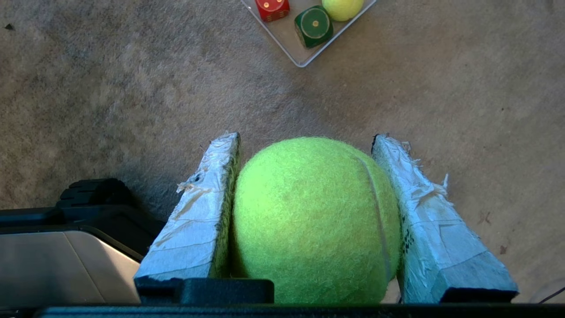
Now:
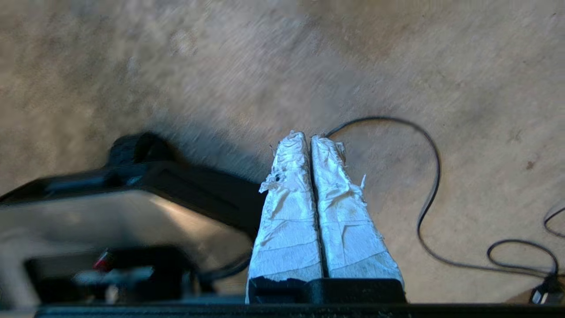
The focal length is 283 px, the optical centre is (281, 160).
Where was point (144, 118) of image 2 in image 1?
[112, 165]
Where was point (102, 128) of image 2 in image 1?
[61, 172]
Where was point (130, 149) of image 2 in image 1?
[87, 192]
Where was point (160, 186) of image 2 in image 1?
[110, 229]
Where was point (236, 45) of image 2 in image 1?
[221, 103]
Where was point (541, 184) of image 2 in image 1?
[516, 272]
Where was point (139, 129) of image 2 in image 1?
[104, 176]
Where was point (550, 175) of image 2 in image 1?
[523, 261]
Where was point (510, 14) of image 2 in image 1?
[468, 105]
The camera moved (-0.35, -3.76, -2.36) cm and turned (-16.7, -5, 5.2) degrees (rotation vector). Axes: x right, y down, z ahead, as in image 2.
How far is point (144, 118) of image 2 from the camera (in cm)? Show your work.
Match in image 1: (112, 165)
Lens distortion: small
Without the rotation = (112, 165) rotated by (16.7, 5, -5.2) degrees = (137, 97)
Disparity in y = 97 − 118 = -21 px
Pixels from centre = 97 − 160 = -63 px
Depth = (focal length × move down − pixels from centre × move ahead) ÷ disparity = (283 × (-3.76) − (-63) × (-2.36)) ÷ (-21) = (-1064.08 − 148.68) ÷ (-21) = -1212.76 ÷ (-21) = 57.8 cm
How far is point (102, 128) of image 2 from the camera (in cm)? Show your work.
Match in image 1: (61, 172)
Lens distortion: small
Without the rotation = (61, 172) rotated by (16.7, 5, -5.2) degrees = (93, 108)
Disparity in y = 108 − 128 = -20 px
Pixels from centre = 108 − 160 = -52 px
Depth = (focal length × move down − pixels from centre × move ahead) ÷ disparity = (283 × (-3.76) − (-52) × (-2.36)) ÷ (-20) = (-1064.08 − 122.72) ÷ (-20) = -1186.8 ÷ (-20) = 59.3 cm
